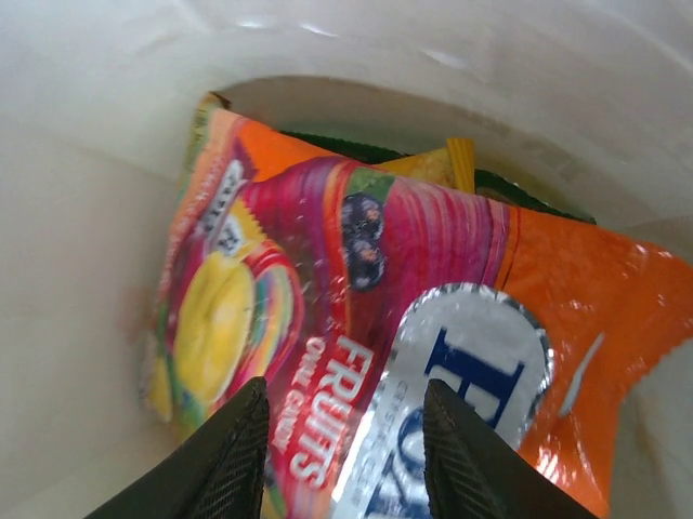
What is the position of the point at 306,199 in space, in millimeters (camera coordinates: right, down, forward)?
(-10, -16, 116)

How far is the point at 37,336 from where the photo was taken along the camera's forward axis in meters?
0.13

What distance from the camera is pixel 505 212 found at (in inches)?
4.09

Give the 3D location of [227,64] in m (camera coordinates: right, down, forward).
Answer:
(-0.037, -0.061, 0.135)

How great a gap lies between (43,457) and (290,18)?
15.5cm

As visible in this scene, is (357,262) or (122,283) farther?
(122,283)

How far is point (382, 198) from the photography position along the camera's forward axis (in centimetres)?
10.8

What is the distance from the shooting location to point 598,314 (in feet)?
0.33

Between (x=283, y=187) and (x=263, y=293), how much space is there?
31 mm

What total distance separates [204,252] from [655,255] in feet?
0.41

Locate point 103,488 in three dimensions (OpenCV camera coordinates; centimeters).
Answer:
(-8.5, 8.2, 14.9)

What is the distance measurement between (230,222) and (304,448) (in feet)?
0.22

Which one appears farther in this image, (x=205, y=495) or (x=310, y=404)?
(x=310, y=404)

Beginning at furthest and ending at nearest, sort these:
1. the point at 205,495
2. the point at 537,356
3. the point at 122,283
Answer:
the point at 122,283 → the point at 537,356 → the point at 205,495

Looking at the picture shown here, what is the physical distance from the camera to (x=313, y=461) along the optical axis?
11.4 centimetres

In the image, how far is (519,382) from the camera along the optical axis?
3.82 inches

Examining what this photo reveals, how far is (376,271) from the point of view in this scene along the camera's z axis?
0.11 metres

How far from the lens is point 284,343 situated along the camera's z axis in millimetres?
117

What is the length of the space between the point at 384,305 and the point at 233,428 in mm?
47

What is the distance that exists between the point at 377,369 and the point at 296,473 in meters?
0.04

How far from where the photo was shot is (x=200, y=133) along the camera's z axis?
0.14 meters

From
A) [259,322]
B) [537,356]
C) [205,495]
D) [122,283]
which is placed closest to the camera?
[205,495]

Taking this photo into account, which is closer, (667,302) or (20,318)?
(667,302)
